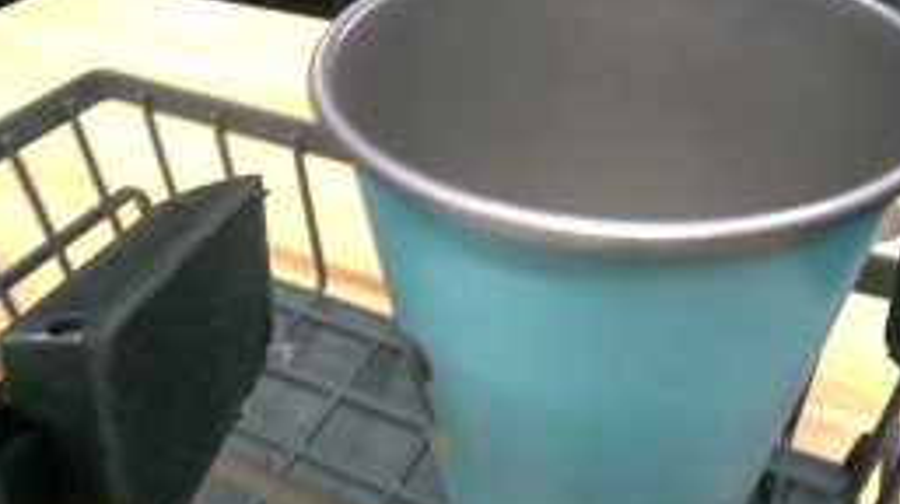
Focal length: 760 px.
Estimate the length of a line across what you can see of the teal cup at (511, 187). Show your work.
Actual span ≈ 7.5 cm
Opposite edges: (311, 78), (817, 355)
Span in pixels = √((817 - 311)² + (355 - 78)²) = 577 px
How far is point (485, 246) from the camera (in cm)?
8.3
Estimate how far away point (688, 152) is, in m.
0.146
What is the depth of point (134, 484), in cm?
6.4
